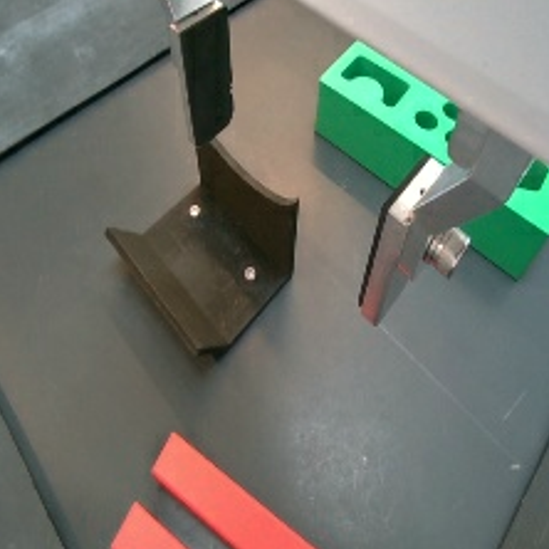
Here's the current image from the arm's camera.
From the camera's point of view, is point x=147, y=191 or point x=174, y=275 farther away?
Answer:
Point x=147, y=191.
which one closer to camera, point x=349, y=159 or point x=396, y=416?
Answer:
Point x=396, y=416.
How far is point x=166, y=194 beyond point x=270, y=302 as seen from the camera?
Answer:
0.052 m.
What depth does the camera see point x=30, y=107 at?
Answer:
0.407 m.
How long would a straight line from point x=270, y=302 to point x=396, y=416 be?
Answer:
0.121 m.
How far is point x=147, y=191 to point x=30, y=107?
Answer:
0.154 m.
